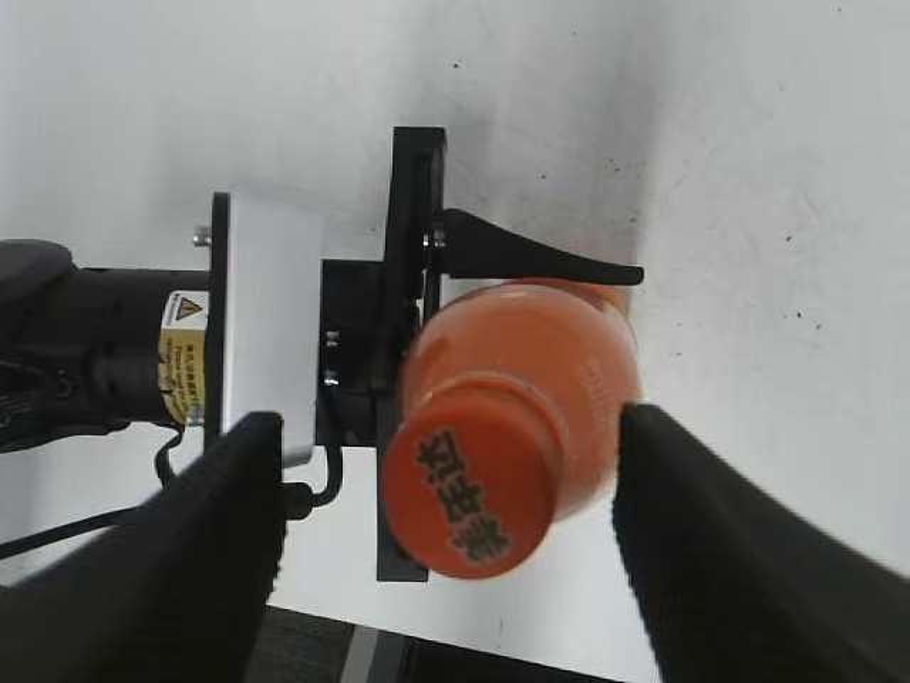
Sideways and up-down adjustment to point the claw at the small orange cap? 0.3 cm right and 0.8 cm up in the tool frame.
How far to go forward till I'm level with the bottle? 1.6 cm ahead.
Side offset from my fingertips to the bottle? 1.3 cm right, roughly.
